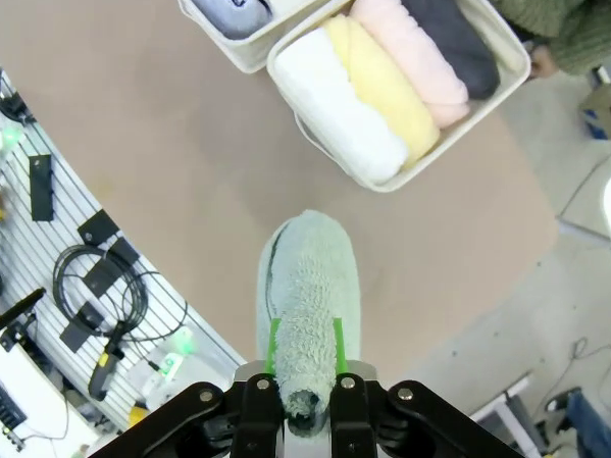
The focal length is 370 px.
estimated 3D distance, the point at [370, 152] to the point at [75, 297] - 719mm
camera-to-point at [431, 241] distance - 574mm
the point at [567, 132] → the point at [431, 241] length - 1435mm
